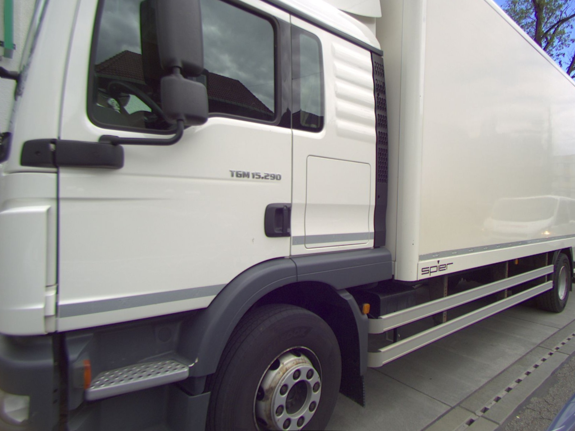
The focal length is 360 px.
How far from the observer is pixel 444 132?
112 inches

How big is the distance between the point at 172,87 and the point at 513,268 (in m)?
5.91

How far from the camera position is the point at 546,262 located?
4902mm

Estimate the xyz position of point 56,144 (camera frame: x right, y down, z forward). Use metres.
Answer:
(-0.85, -0.25, 1.35)

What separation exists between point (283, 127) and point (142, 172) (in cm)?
78

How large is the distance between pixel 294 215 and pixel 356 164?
698 millimetres

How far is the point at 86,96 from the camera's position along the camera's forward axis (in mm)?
1446

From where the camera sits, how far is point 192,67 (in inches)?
57.2

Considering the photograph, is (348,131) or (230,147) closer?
(230,147)

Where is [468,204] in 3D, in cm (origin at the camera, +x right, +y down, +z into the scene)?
(162, -9, 312)

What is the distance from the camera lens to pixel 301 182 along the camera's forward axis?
2066 millimetres

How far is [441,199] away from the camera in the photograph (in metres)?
2.86

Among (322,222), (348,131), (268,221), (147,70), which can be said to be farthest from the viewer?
(348,131)

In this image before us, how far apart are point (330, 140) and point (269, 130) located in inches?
18.4

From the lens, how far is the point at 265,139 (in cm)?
182

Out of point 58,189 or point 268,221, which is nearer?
point 58,189

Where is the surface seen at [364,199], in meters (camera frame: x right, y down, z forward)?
(0.54, -0.11, 2.48)

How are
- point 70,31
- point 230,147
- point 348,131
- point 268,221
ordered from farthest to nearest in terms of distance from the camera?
point 348,131
point 268,221
point 230,147
point 70,31

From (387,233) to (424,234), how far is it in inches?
11.1

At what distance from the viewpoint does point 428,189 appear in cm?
272

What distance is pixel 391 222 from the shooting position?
2741mm

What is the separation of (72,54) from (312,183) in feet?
4.16

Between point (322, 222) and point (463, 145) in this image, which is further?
point (463, 145)
